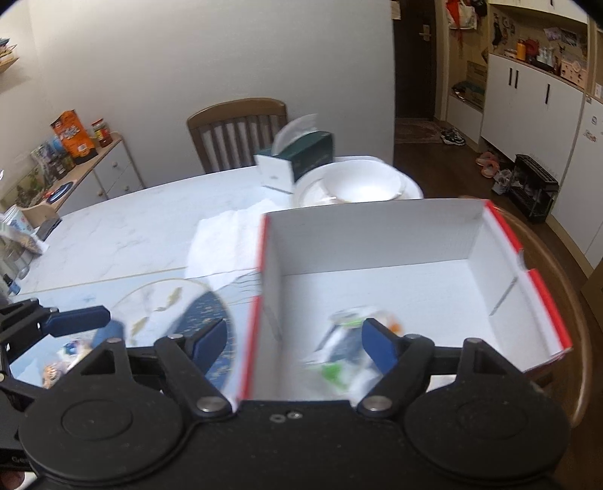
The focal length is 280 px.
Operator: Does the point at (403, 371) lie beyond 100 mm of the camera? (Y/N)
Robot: N
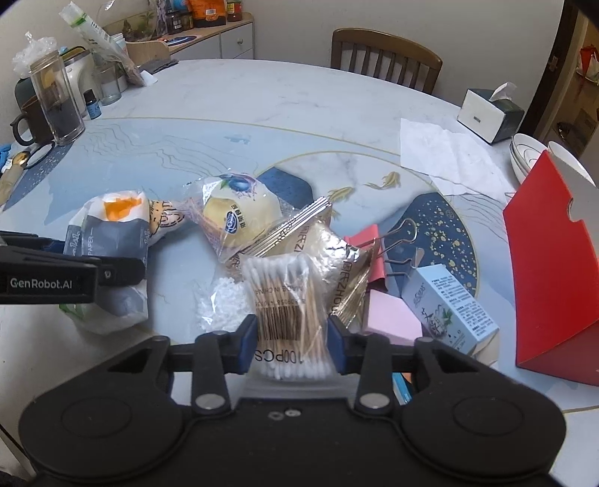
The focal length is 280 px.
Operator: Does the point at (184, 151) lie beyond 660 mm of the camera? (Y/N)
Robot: N
